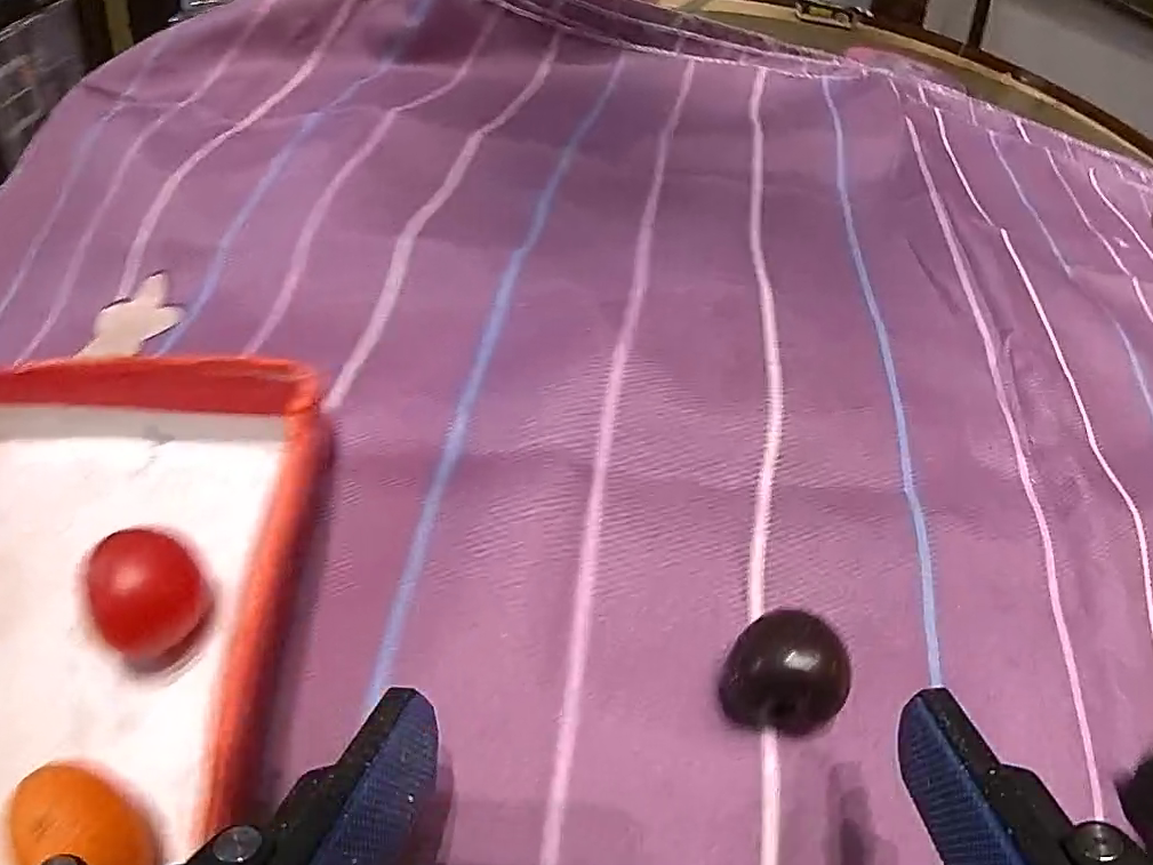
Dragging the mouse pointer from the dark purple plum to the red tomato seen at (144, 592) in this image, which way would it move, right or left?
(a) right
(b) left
b
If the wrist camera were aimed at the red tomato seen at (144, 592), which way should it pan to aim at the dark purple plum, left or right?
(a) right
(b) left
a
